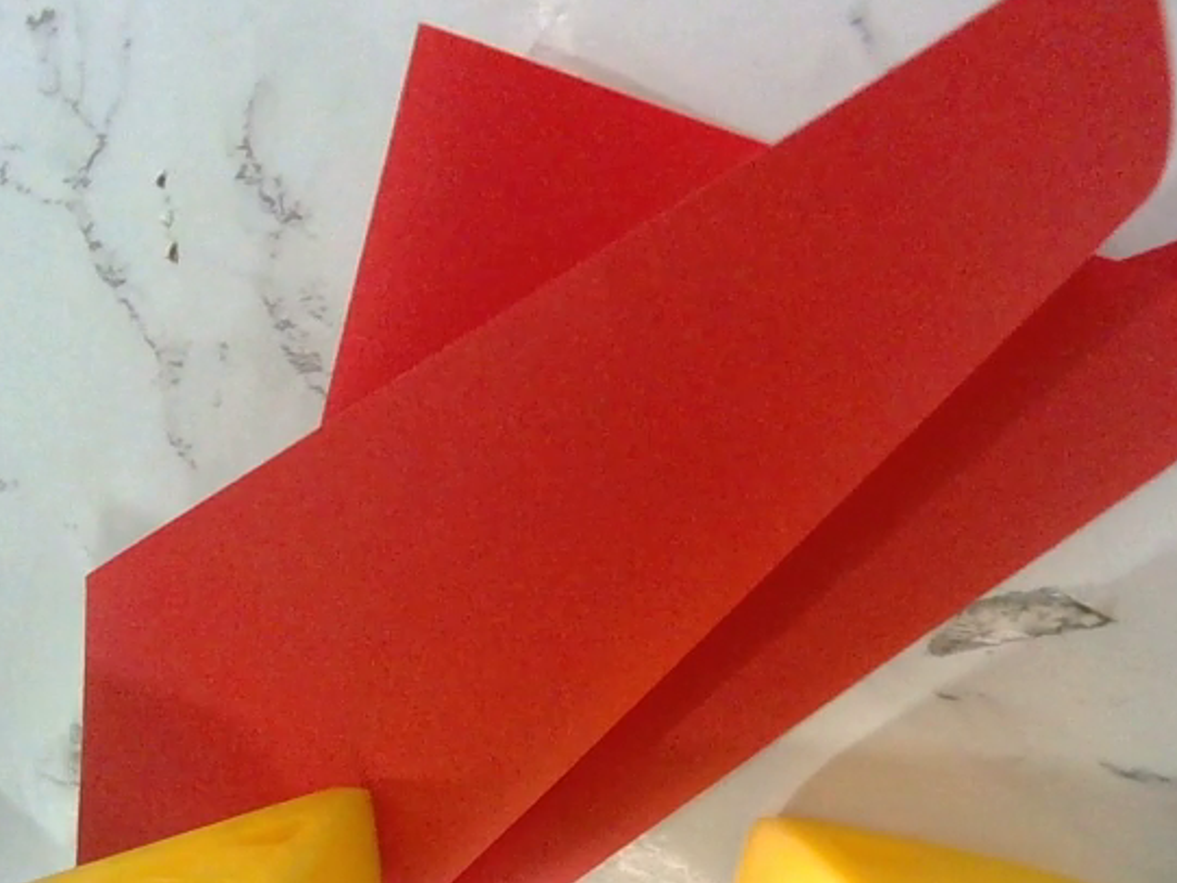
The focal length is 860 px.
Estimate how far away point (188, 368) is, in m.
0.123
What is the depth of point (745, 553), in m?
0.079
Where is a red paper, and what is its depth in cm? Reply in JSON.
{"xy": [558, 501], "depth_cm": 8.6}
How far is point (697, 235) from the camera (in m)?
0.077
